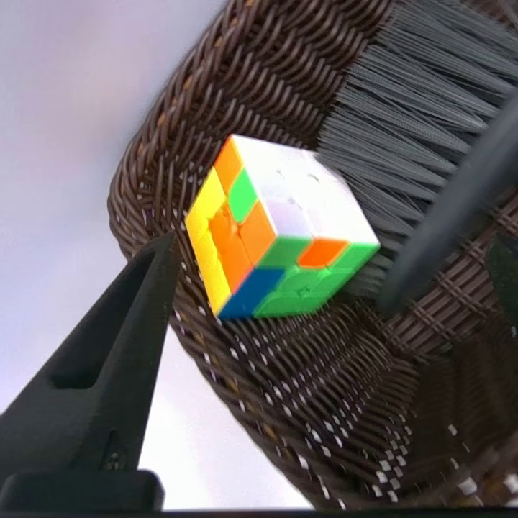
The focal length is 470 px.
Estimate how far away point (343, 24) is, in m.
0.205
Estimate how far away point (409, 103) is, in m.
0.173
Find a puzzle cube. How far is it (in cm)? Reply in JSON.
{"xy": [284, 242], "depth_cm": 16.9}
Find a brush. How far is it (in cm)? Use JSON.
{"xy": [460, 91], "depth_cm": 16.6}
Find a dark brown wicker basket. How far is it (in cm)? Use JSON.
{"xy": [386, 407], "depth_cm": 21.2}
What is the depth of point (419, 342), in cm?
24.1
